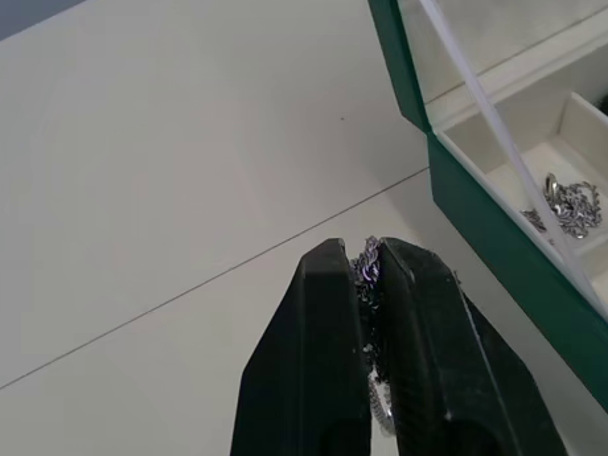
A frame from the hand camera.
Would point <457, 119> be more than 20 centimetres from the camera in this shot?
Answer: Yes
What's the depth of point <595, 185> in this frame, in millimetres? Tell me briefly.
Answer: The distance from the camera to point <595, 185> is 263 millimetres.
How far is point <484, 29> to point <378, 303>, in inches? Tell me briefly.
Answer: The actual distance between point <484, 29> and point <378, 303> is close to 8.1 inches.
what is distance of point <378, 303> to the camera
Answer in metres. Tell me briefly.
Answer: In this image, the depth of point <378, 303> is roughly 0.092 metres.
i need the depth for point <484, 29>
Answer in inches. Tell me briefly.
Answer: From the lens, point <484, 29> is about 9.8 inches away.
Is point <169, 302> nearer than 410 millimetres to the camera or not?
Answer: Yes
